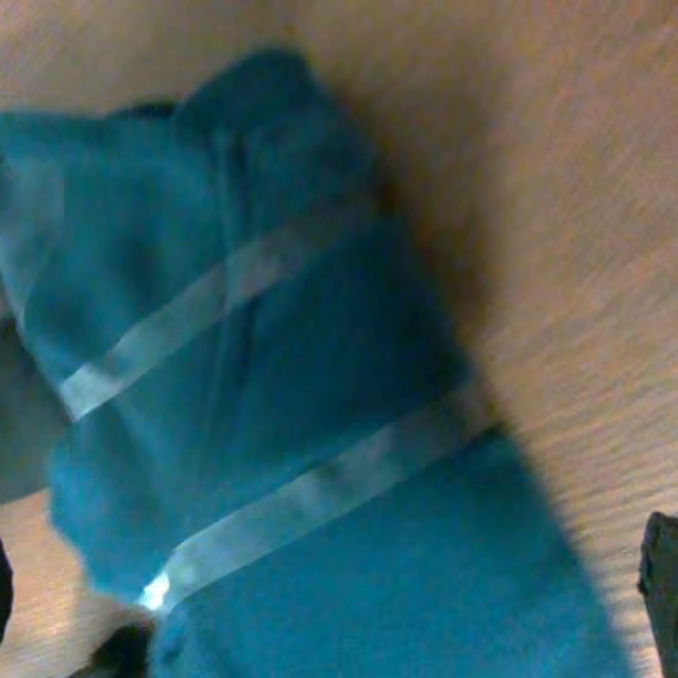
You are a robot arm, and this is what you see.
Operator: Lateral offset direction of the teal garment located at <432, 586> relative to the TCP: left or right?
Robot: right
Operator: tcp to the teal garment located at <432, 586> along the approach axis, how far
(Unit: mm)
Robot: 47 mm
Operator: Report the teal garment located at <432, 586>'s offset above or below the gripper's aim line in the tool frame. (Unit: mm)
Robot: down: 55 mm
